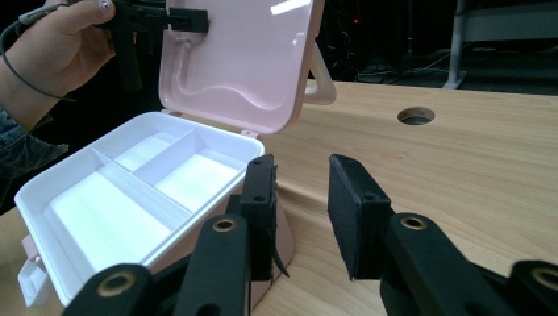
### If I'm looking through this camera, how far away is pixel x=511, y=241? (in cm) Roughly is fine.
25 centimeters.

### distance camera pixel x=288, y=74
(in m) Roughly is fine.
0.26 meters.

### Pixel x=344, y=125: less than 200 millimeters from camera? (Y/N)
N.

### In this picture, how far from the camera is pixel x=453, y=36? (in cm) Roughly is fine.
144 centimeters.

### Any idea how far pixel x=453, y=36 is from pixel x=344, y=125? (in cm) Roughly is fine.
139 centimeters.

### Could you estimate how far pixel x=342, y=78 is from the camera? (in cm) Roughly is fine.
194 centimeters.

